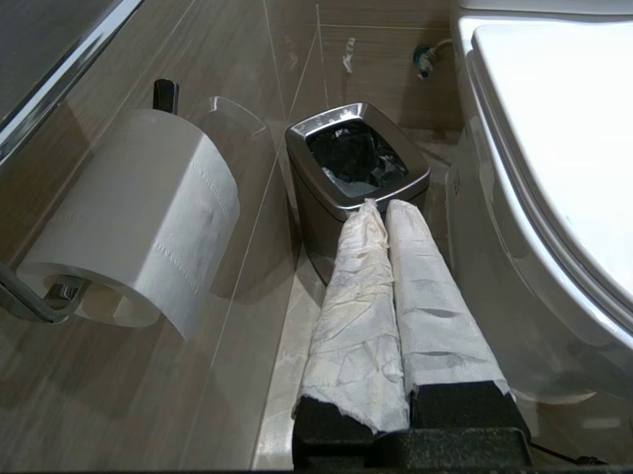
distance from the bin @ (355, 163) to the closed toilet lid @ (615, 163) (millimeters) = 438
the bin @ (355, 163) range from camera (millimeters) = 776
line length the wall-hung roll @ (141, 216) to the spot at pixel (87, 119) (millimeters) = 115
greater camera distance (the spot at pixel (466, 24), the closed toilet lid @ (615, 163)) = spot at pixel (466, 24)
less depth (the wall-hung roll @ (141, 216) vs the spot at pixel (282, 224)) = wall-hung roll @ (141, 216)
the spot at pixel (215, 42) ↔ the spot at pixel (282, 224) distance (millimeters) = 357
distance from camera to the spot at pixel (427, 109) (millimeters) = 1071
